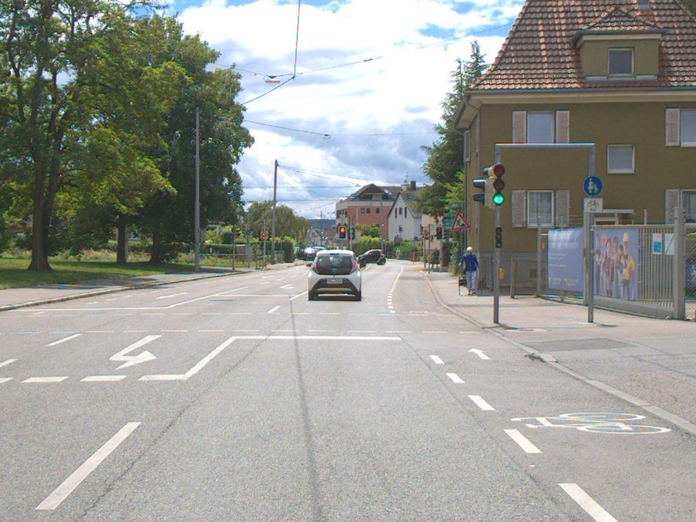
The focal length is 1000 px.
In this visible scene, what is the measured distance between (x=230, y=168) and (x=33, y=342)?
50.4 m

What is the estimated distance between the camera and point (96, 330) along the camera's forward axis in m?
20.4

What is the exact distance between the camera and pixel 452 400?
10.7 metres

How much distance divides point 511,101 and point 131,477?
102 feet

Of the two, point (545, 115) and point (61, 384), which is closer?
point (61, 384)

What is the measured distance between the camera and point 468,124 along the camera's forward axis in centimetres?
4310

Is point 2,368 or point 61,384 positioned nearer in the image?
point 61,384

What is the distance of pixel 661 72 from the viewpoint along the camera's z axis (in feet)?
120

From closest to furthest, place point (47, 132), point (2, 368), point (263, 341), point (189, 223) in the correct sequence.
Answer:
point (2, 368) < point (263, 341) < point (47, 132) < point (189, 223)

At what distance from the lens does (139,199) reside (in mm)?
54772

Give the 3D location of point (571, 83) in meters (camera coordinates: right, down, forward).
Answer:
(8.09, -6.16, 36.59)

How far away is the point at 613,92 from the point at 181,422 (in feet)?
97.6

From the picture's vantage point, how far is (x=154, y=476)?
6.91 metres

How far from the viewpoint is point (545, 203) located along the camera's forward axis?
36840 mm

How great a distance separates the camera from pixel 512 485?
669 centimetres

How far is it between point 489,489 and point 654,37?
106 feet

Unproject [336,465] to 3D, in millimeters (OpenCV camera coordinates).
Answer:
(-84, 1421, 7317)

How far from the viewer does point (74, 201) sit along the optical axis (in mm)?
54482

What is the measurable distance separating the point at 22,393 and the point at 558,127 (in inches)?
1112

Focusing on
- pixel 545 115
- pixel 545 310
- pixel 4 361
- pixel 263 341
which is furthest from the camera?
pixel 545 115

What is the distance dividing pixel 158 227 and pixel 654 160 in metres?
37.4

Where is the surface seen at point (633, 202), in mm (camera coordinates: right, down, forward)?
(10254, -2008, 36442)

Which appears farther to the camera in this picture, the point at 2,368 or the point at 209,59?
the point at 209,59
